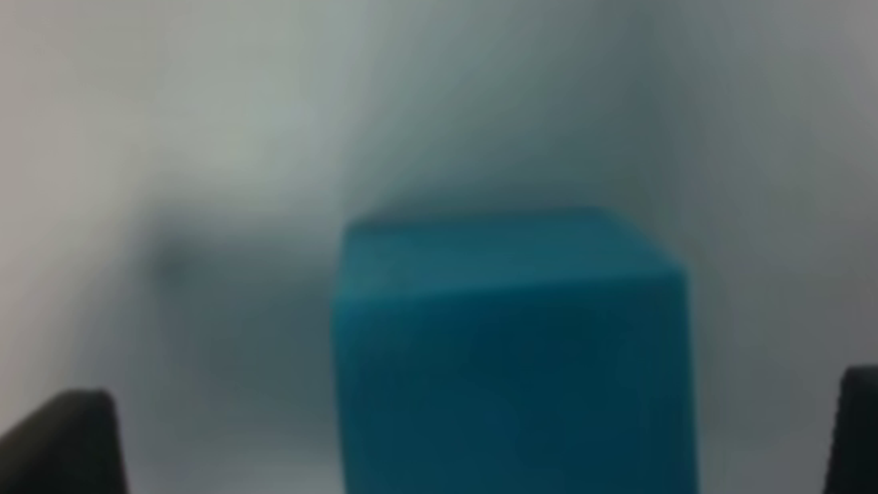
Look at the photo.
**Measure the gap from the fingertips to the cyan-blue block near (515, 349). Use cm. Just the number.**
2.2

